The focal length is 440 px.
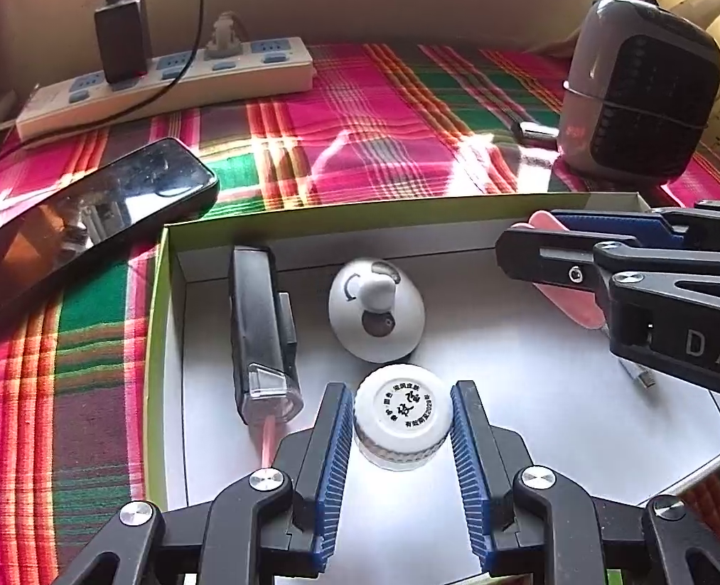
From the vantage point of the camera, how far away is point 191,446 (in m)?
0.142

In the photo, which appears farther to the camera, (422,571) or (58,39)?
(58,39)

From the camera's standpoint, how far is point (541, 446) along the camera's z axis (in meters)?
0.149

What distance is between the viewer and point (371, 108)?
0.311m

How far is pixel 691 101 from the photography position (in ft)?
0.691

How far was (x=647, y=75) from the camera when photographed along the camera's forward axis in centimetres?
20.5

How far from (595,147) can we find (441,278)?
15.4 cm

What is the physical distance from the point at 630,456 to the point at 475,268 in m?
0.112

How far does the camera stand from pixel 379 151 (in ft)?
0.875

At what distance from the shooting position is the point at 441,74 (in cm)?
37.0

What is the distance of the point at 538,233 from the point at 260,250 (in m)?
0.103

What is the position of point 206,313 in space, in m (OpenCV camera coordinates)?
(-0.065, 0.009, 0.178)

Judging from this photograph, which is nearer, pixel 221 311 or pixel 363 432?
pixel 363 432

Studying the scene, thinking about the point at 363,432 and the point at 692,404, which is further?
the point at 692,404

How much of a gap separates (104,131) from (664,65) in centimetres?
39.6

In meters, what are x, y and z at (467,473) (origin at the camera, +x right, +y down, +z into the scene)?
(0.023, 0.040, 0.088)

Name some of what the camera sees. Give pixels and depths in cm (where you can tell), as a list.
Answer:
- black flashlight (260, 326): 14.6 cm
- phone (92, 220): 20.0 cm
- plaid-covered worktop (8, 440)
- white dome-shaped gadget (375, 309): 16.1 cm
- shallow green-rimmed box (163, 369): 13.8 cm
- small white bottle (402, 417): 11.1 cm

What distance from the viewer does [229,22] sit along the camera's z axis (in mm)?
305
